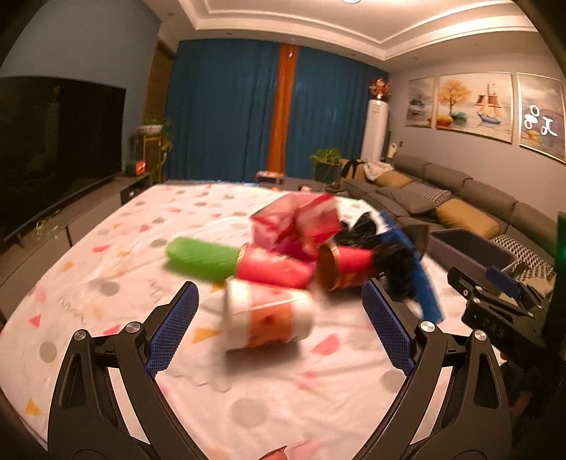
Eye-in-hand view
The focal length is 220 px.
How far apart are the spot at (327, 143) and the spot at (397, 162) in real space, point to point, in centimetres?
Just about 119.1 cm.
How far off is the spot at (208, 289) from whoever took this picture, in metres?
Estimated at 0.267 m.
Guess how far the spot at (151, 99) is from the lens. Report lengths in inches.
86.2 in or so.
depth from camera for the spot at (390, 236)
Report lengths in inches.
The camera is 10.9 in from the spot at (390, 236).
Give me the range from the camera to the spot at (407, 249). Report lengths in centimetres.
The camera is 24.1 cm from the spot at (407, 249).
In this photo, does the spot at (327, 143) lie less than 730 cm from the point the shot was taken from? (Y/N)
Y
